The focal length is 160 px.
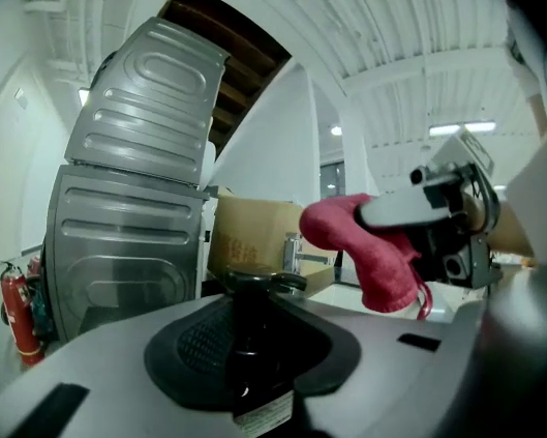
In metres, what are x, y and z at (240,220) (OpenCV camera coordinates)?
(-0.144, 0.004, 0.667)

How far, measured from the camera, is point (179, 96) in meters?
0.44

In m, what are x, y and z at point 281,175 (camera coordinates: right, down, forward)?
(0.075, -0.372, 1.318)

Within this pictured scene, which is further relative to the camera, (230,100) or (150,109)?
(230,100)

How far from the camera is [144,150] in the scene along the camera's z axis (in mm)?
371

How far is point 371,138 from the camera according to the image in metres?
2.65

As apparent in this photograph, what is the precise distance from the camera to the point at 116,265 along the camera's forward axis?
0.31 m

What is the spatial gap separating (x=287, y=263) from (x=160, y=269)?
419 mm

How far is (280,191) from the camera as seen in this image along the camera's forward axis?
1311 mm

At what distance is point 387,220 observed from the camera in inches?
4.26

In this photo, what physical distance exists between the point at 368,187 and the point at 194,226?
73.05 inches

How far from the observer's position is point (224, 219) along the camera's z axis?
0.75 meters

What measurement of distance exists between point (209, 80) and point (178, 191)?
550mm

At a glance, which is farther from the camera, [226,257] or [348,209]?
[226,257]

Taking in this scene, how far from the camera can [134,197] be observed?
0.36m

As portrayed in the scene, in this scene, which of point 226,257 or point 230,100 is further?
point 230,100

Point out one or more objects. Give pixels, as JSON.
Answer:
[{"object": "dark dispenser", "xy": [254, 338]}]

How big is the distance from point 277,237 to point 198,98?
2.141 feet
